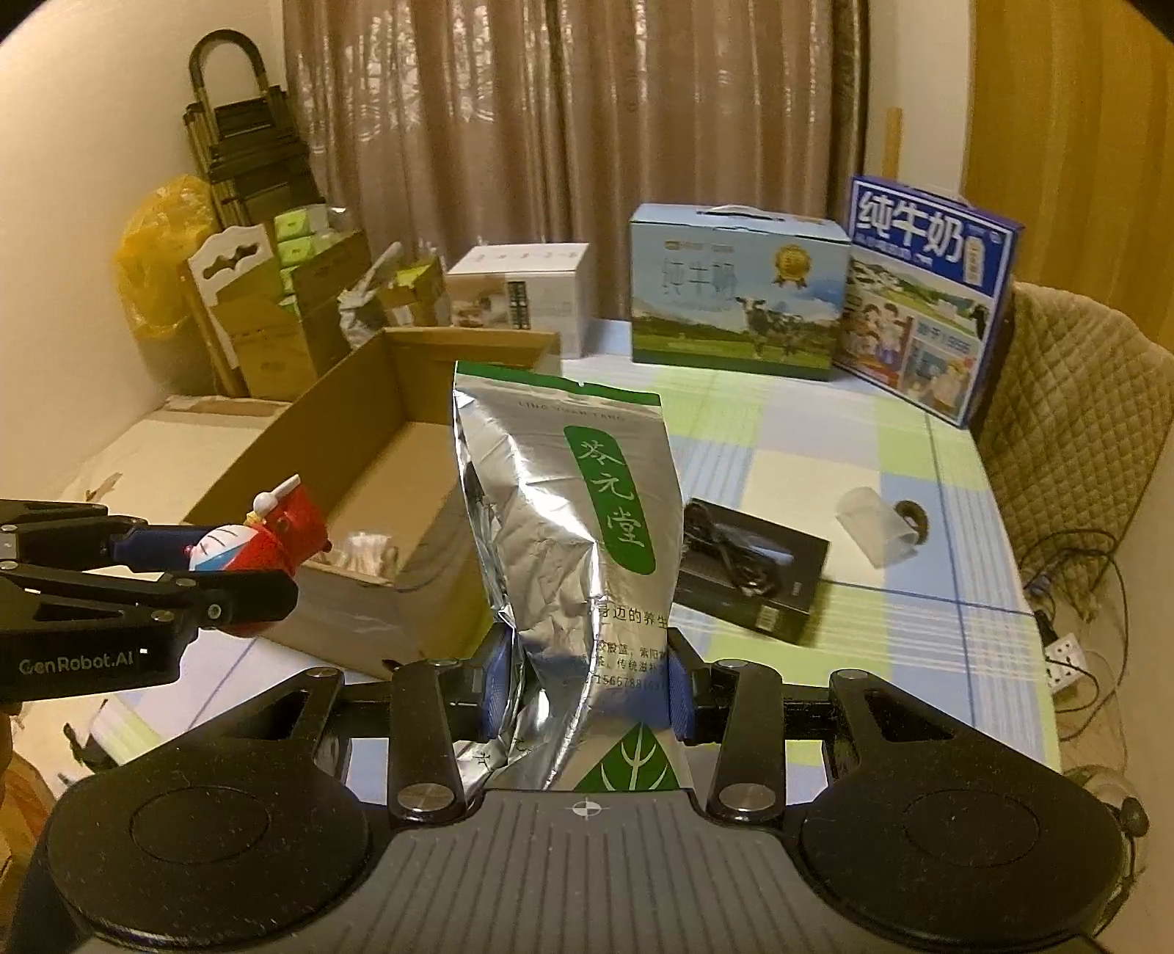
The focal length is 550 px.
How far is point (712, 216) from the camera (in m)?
0.62
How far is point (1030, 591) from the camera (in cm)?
75.6
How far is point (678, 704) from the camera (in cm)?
10.5
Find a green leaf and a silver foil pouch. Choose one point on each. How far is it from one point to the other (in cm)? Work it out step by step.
Green leaf: pixel (637, 763), depth ≈ 11.3 cm
Silver foil pouch: pixel (569, 475), depth ≈ 13.7 cm
Offset in the image plane ≈ 6.7 cm
Depth offset = 13.7 − 11.3 = 2.4 cm
Straight-line distance = √(offset in the image plane² + depth offset²) = √(6.7² + 2.4²) = 7.1 cm
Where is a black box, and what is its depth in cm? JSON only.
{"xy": [748, 571], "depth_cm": 40.3}
